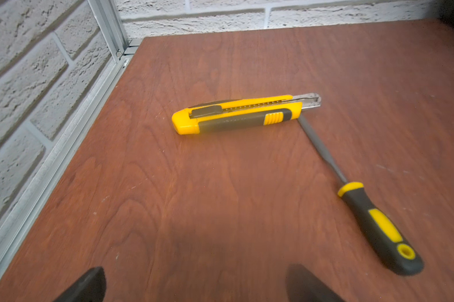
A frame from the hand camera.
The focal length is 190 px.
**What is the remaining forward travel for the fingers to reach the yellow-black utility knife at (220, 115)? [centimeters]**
about 14.5 centimeters

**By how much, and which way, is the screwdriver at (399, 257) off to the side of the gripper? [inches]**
right by 4.8 inches

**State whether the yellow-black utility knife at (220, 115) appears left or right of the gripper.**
right

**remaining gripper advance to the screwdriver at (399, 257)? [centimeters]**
about 1.8 centimeters

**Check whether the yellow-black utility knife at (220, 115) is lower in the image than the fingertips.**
no

